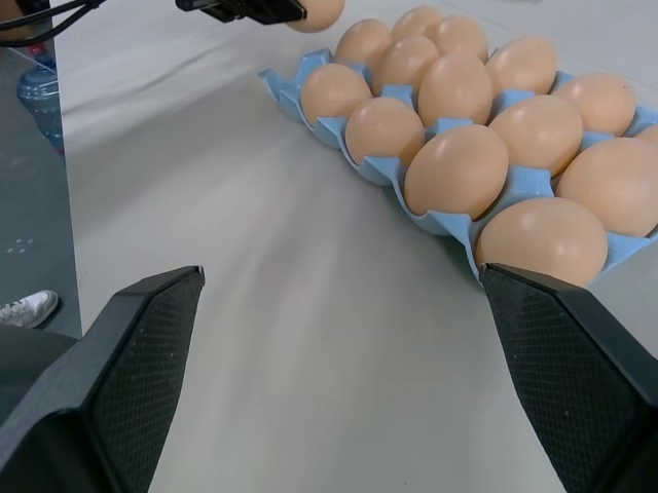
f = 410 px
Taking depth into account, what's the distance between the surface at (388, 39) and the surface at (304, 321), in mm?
198
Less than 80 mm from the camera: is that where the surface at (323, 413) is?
no
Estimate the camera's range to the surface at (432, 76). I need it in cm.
21.4
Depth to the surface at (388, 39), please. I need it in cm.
26.7
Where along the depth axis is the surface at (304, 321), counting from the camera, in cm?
18.2
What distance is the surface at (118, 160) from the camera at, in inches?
10.7
